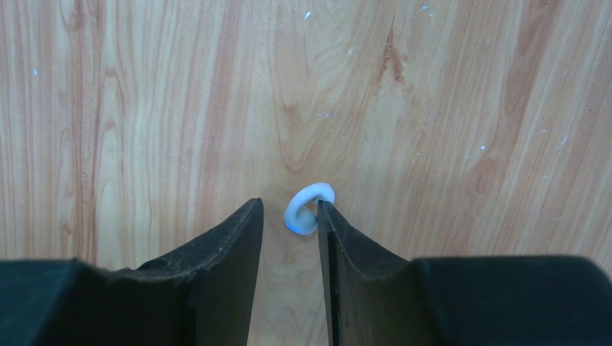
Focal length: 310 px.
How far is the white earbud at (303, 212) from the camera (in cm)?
16.0
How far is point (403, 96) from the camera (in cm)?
14.8
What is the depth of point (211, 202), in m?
0.158
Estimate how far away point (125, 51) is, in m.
0.142
